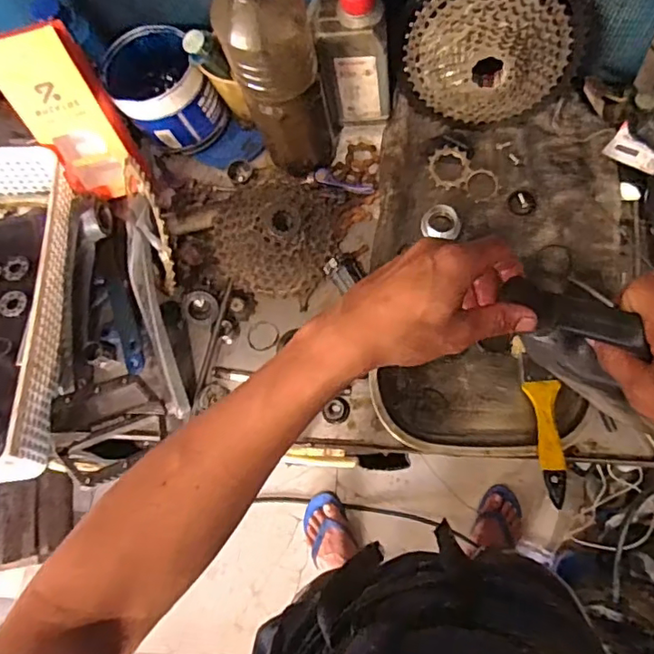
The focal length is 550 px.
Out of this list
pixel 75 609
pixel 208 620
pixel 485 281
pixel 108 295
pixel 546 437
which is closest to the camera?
pixel 75 609

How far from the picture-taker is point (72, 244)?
59.8 centimetres

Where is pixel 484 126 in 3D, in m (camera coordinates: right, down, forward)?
(0.185, -0.236, 0.619)

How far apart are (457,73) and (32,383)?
19.57 inches

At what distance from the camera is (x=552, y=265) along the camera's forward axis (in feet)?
1.86

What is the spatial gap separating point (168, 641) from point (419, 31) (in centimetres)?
132.3

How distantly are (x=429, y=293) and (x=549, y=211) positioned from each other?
0.33 metres

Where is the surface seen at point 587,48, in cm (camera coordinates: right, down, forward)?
(27.7, -29.6, 54.4)

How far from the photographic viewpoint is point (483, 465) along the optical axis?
1287mm

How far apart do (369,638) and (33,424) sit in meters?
0.35

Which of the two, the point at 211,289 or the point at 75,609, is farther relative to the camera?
the point at 211,289

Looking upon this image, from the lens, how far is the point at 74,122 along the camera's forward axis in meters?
0.59

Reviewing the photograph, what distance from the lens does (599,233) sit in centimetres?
58.2

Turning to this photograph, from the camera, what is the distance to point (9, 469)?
49.9 centimetres

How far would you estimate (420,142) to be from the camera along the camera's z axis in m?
0.62

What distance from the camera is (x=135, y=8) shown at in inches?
22.63

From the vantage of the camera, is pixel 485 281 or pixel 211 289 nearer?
pixel 485 281

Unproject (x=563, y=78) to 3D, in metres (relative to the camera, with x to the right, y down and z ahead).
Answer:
(0.253, -0.266, 0.552)

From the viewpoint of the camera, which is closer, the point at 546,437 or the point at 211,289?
the point at 546,437

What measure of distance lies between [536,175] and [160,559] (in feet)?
1.73

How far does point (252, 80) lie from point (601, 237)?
400 mm

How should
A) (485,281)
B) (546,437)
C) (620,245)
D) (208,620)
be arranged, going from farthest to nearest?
1. (208,620)
2. (620,245)
3. (546,437)
4. (485,281)

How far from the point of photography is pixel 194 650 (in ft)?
4.33
